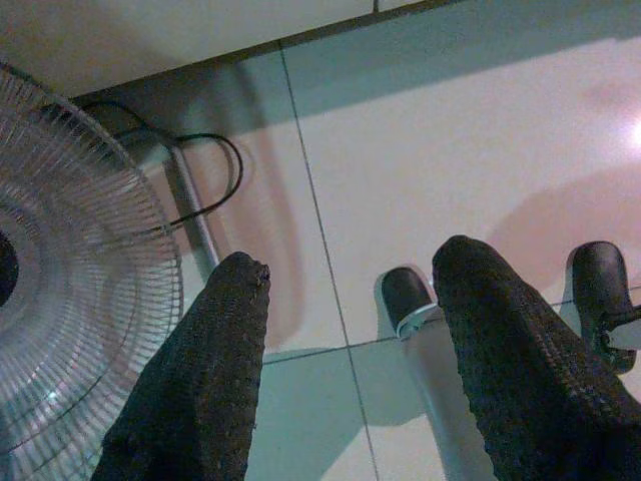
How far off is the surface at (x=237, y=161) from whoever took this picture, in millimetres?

664 millimetres or so.

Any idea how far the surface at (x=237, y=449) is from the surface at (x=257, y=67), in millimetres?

Best guess: 675 millimetres.

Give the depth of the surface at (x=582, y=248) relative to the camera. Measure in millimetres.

Roughly 609 millimetres from the viewpoint.

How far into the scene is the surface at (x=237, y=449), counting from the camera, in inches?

I'd estimate 2.7 inches.

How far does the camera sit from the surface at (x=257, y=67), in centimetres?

The camera is 66.0 centimetres from the surface at (x=257, y=67).

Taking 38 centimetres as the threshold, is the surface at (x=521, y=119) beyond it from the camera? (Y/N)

Y

